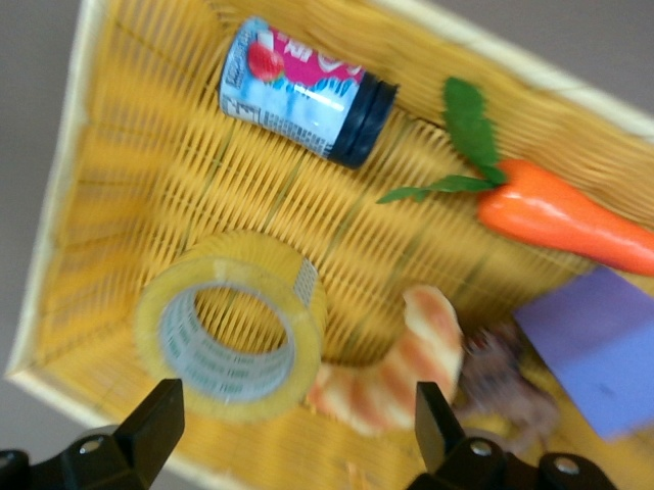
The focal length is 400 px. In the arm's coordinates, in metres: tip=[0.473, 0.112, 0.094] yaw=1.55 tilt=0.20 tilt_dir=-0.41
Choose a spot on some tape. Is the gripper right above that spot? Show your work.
Tape: pixel (233, 342)
Spot straight below the gripper: (318, 316)
Offset right in the picture ≈ -0.067 m
Offset up in the picture ≈ -0.045 m
Picture right, in the arm's axes = (cos(yaw), sin(yaw)) = (cos(1.55), sin(1.55)) = (0.021, 1.000)
Picture up, in the arm's axes = (-sin(yaw), cos(yaw)) = (-1.000, 0.021)
Move = offset right × picture right + offset up × picture up = -0.067 × (0.021, 1.000) + (-0.045) × (-1.000, 0.021) = (0.044, -0.068) m
Target = tip + move = (0.473, 0.112) + (0.044, -0.068) = (0.517, 0.044) m
Length of the move = √(0.044² + (-0.068)²) = 0.081 m
Lined up (within 0.02 m)? 0.081 ≥ 0.02, so no
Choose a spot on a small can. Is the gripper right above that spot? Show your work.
Small can: pixel (307, 92)
Spot straight below the gripper: (318, 316)
Offset right in the picture ≈ -0.002 m
Offset up in the picture ≈ 0.120 m
Picture right, in the arm's axes = (cos(yaw), sin(yaw)) = (cos(1.55), sin(1.55)) = (0.021, 1.000)
Picture up, in the arm's axes = (-sin(yaw), cos(yaw)) = (-1.000, 0.021)
Move = offset right × picture right + offset up × picture up = -0.002 × (0.021, 1.000) + 0.120 × (-1.000, 0.021) = (-0.120, 0.001) m
Target = tip + move = (0.473, 0.112) + (-0.120, 0.001) = (0.353, 0.113) m
Length of the move = √((-0.120)² + 0.001²) = 0.120 m
Lined up (within 0.02 m)? 0.120 ≥ 0.02, so no
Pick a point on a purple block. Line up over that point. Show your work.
Purple block: pixel (603, 346)
Spot straight below the gripper: (318, 316)
Offset right in the picture ≈ 0.147 m
Offset up in the picture ≈ -0.003 m
Picture right, in the arm's axes = (cos(yaw), sin(yaw)) = (cos(1.55), sin(1.55)) = (0.021, 1.000)
Picture up, in the arm's axes = (-sin(yaw), cos(yaw)) = (-1.000, 0.021)
Move = offset right × picture right + offset up × picture up = 0.147 × (0.021, 1.000) + (-0.003) × (-1.000, 0.021) = (0.006, 0.147) m
Target = tip + move = (0.473, 0.112) + (0.006, 0.147) = (0.479, 0.259) m
Length of the move = √(0.006² + 0.147²) = 0.147 m
Lined up to begin with (within 0.02 m)? 0.147 ≥ 0.02, so no
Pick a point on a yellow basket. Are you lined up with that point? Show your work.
Yellow basket: pixel (133, 204)
Spot straight below the gripper: (318, 316)
Offset right in the picture ≈ -0.119 m
Offset up in the picture ≈ 0.059 m
Picture right, in the arm's axes = (cos(yaw), sin(yaw)) = (cos(1.55), sin(1.55)) = (0.021, 1.000)
Picture up, in the arm's axes = (-sin(yaw), cos(yaw)) = (-1.000, 0.021)
Move = offset right × picture right + offset up × picture up = -0.119 × (0.021, 1.000) + 0.059 × (-1.000, 0.021) = (-0.061, -0.118) m
Target = tip + move = (0.473, 0.112) + (-0.061, -0.118) = (0.412, -0.006) m
Length of the move = √((-0.061)² + (-0.118)²) = 0.133 m
Lined up (within 0.02 m)? 0.133 ≥ 0.02, so no
